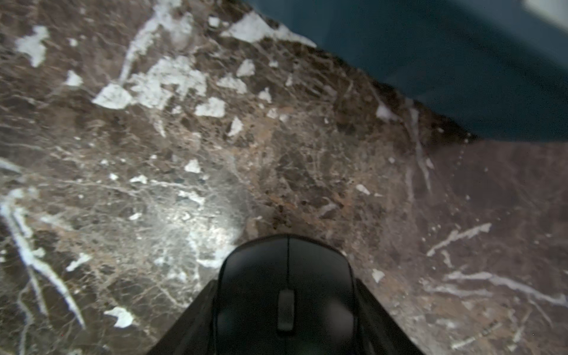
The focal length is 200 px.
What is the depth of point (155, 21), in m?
0.10
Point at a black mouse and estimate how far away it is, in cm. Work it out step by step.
Pixel: (271, 298)
Edge pixels: (216, 294), (355, 294)
Size in pixels = 355 - 216 = 139 px
True size: about 5.6 cm
Distance = focal length * true size / size in pixels = 200 * 5.6 / 139 = 8.1 cm
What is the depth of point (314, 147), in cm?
10.7
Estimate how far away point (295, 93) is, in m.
0.10
